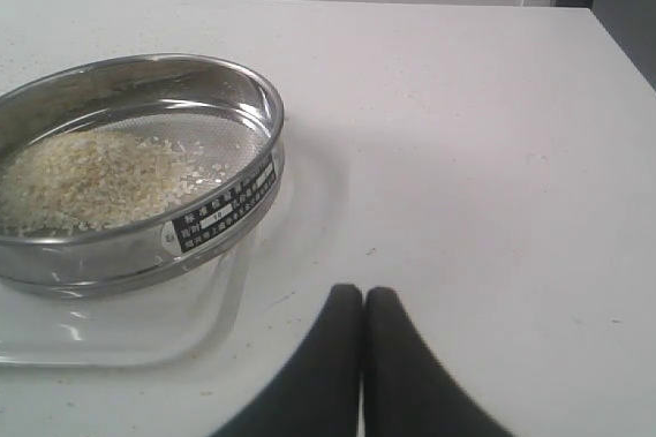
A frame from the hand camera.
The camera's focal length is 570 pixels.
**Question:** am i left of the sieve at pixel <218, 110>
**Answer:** No.

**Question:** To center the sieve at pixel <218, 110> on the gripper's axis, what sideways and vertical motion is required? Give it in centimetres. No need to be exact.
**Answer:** left 11, down 4

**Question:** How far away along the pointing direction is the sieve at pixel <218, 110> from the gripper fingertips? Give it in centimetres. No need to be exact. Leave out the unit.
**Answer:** 34

